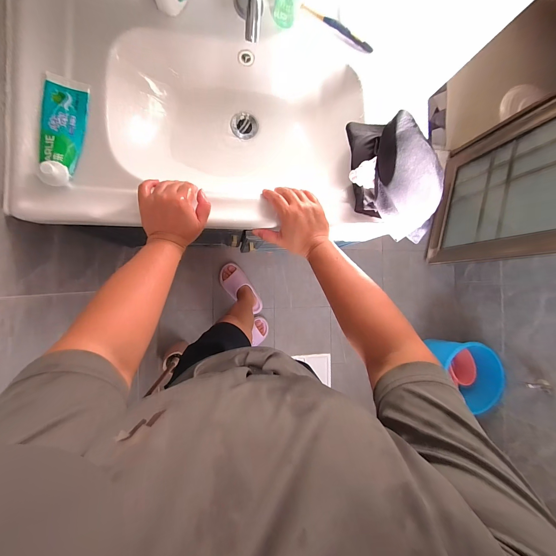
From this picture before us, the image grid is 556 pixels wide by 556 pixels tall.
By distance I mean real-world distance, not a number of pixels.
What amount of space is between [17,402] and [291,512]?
7.83 inches

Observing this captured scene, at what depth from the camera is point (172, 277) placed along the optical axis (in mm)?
387

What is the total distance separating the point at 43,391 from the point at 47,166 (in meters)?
0.342

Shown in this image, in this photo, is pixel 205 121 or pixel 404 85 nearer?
pixel 205 121

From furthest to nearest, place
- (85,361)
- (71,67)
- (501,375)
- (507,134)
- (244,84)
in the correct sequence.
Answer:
(507,134)
(501,375)
(244,84)
(71,67)
(85,361)

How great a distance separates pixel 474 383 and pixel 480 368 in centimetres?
9.6

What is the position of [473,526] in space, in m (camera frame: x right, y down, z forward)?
(0.122, 0.155, 0.164)

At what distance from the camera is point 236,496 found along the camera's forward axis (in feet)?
0.526

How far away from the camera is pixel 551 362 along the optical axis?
3.372 ft

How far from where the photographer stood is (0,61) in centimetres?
37.1

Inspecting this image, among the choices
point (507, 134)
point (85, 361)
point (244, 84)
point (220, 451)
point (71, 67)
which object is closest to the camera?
point (220, 451)

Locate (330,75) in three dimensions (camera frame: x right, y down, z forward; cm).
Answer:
(10.9, -42.6, 55.1)

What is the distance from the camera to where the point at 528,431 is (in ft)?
3.491

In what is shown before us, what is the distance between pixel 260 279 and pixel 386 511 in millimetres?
1140

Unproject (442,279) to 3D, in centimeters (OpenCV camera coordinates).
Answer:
(96.1, 0.9, 153.2)

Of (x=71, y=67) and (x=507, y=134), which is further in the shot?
(x=507, y=134)

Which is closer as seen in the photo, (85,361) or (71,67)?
(85,361)

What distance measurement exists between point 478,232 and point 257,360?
1265 mm

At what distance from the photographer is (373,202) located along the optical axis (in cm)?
49.2

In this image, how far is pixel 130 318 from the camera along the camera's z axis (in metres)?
0.282

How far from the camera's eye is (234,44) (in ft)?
1.669

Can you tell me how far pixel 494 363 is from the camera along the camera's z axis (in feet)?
3.836

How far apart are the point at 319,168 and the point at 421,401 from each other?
507 millimetres
